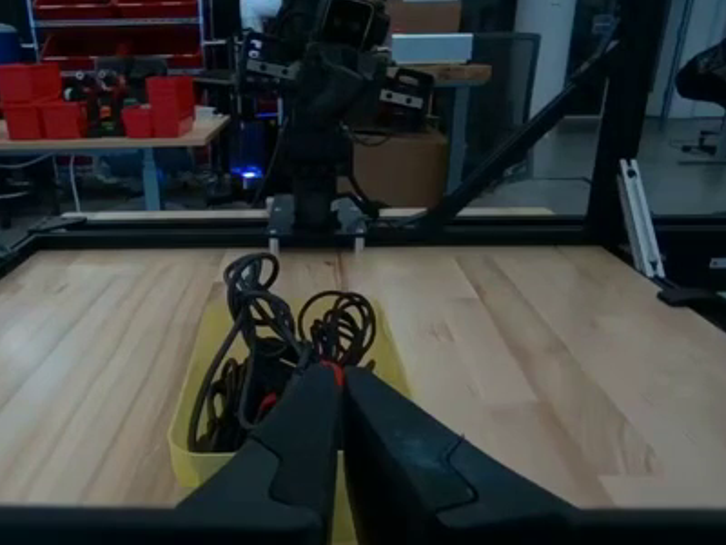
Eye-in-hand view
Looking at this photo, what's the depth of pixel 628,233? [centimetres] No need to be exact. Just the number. 74
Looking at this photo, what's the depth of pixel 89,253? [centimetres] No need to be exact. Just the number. 70
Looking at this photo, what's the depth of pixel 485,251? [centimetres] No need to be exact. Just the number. 76
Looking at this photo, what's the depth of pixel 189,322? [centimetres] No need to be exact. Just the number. 51
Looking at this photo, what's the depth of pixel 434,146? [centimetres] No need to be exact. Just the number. 242
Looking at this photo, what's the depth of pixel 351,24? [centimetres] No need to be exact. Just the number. 55
